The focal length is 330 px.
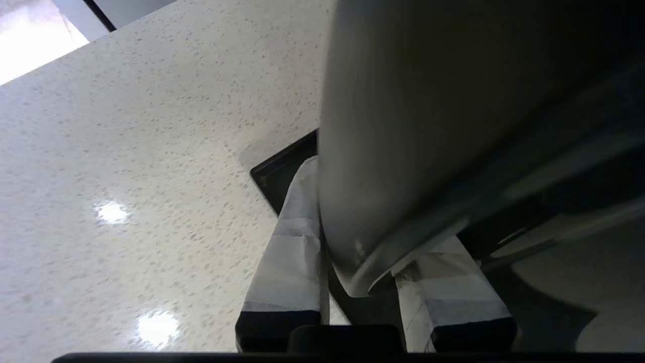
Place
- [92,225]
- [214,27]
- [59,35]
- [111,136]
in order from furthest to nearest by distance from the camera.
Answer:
1. [59,35]
2. [214,27]
3. [111,136]
4. [92,225]

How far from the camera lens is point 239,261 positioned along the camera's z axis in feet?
0.853

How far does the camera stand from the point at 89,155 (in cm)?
31.3

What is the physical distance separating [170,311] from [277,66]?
0.799 ft

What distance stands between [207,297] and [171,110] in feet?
0.618

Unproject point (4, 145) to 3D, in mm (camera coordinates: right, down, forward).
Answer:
(-323, -40, 327)

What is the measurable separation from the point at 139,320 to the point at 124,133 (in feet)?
0.584

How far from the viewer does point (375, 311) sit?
0.239 meters

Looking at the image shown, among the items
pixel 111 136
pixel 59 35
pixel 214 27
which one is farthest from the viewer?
pixel 59 35

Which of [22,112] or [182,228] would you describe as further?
[22,112]

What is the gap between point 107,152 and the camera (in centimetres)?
31.2

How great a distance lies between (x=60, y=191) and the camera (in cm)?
30.0

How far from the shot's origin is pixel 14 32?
1582 mm

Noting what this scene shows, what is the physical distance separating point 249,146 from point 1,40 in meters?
2.177

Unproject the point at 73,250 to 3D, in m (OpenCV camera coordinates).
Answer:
(-0.214, 0.055, 0.276)

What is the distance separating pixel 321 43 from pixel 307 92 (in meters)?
0.063

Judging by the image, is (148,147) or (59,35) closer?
(148,147)

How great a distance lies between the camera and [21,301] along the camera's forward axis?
26.2 centimetres

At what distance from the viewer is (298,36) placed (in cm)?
34.7

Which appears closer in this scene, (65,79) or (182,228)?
(182,228)

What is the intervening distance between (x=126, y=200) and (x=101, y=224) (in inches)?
1.11

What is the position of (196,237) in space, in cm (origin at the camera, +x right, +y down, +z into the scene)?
(-10.6, 4.3, 27.1)

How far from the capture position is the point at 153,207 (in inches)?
11.22
